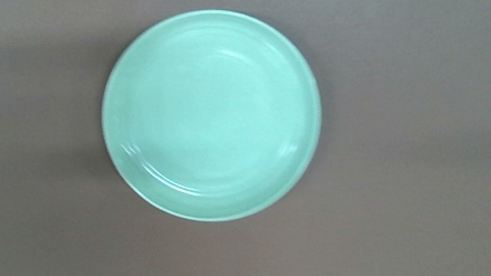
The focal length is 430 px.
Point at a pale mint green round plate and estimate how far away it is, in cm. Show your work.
Location: (211, 114)
Endpoints: (103, 115), (320, 115)
Size in pixels = 320 - 103 = 217 px
Real size: about 20.0 cm
Depth = focal length * real size / size in pixels = 430 * 20.0 / 217 = 39.6 cm
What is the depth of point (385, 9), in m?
0.38
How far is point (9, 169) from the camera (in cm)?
44.2
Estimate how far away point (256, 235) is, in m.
0.46
